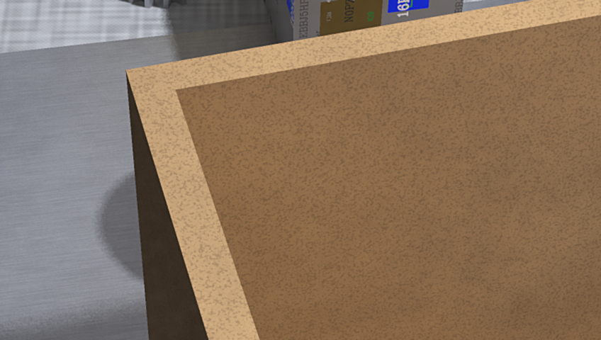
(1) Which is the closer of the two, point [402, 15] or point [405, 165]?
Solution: point [405, 165]
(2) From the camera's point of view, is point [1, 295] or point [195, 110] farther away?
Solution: point [1, 295]
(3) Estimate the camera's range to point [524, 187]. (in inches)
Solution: approx. 19.5 inches
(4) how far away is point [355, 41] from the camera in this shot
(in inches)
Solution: approx. 17.3 inches
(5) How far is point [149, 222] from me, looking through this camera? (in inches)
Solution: approx. 17.3 inches
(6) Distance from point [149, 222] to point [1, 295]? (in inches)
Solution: approx. 6.7 inches
